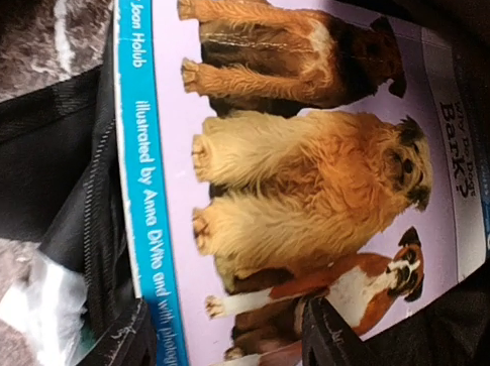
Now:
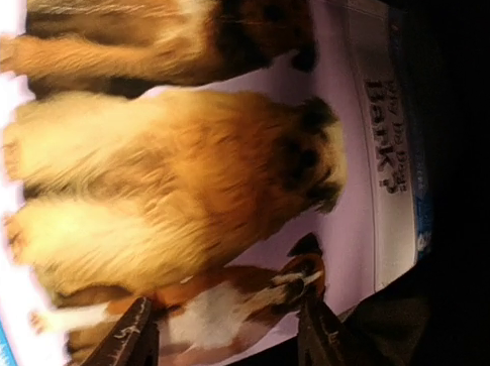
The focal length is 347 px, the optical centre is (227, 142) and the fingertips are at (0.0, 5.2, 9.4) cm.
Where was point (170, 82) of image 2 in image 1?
[312, 104]
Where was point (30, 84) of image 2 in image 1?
[211, 103]
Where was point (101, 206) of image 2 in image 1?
[271, 202]
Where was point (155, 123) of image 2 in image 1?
[307, 136]
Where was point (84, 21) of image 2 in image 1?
[246, 55]
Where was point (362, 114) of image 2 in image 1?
[440, 131]
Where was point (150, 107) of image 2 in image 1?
[302, 124]
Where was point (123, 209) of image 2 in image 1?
[288, 204]
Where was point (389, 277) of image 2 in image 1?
[467, 271]
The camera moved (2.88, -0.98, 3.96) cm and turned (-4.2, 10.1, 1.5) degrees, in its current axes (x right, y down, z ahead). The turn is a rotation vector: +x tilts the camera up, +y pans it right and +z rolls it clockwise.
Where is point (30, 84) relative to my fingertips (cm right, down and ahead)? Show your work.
Same point in image 1: (211, 103)
Lens distortion: too large to triangulate
Depth by eye ≈ 8.3 cm
Right of the camera ≈ -5.4 cm
Down from the camera ≈ -1.6 cm
From the fingertips = (right, down, depth) - fingertips = (-5.4, -1.6, 8.3) - (0.0, 5.2, 9.4) = (-5.4, -6.8, -1.1) cm
Between the fingers? no
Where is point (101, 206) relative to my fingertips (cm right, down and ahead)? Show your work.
Same point in image 1: (271, 202)
Lens distortion: too large to triangulate
Depth by eye ≈ 9.1 cm
Right of the camera ≈ -3.5 cm
Down from the camera ≈ 1.8 cm
From the fingertips = (right, down, depth) - fingertips = (-3.5, 1.8, 9.1) - (0.0, 5.2, 9.4) = (-3.5, -3.4, -0.3) cm
Between the fingers? no
